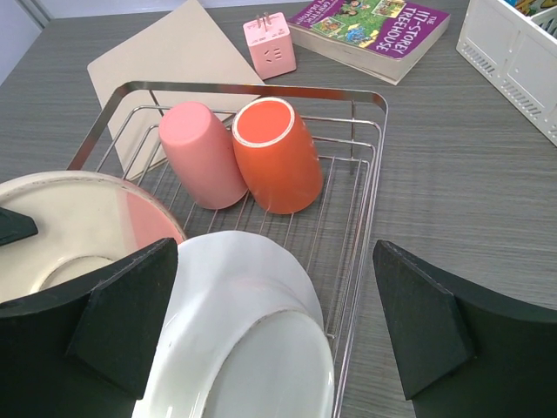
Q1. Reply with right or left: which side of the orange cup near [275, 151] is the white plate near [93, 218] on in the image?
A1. left

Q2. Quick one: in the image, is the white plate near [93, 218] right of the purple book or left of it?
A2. left

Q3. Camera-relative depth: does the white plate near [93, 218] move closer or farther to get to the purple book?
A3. farther

